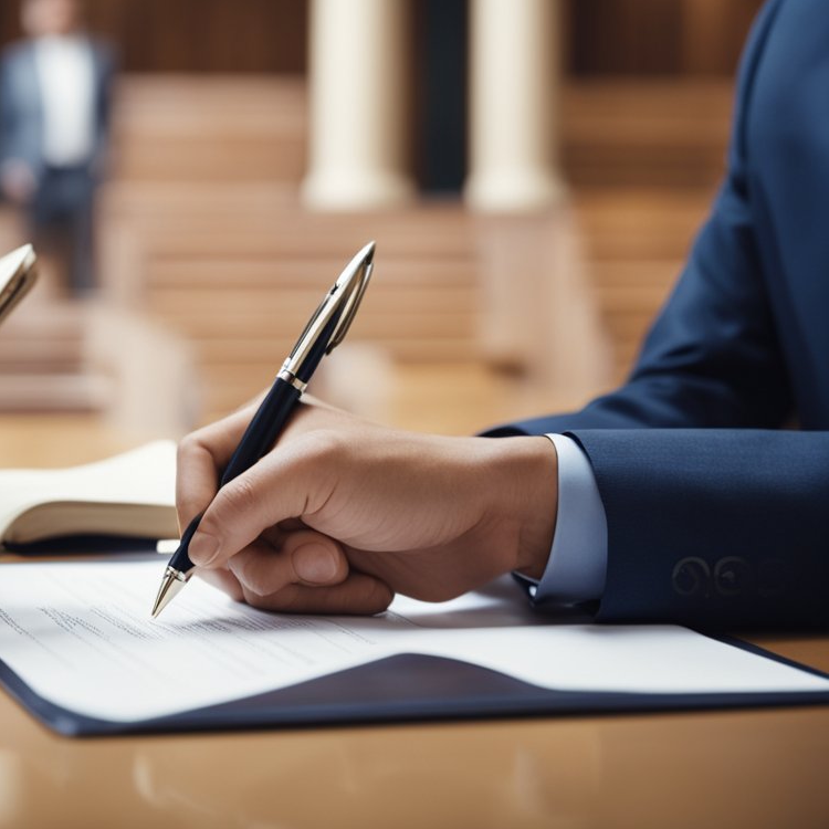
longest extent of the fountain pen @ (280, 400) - 14.4 centimeters
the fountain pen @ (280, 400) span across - 1.0 centimeters
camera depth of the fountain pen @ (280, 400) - 68.9 centimeters
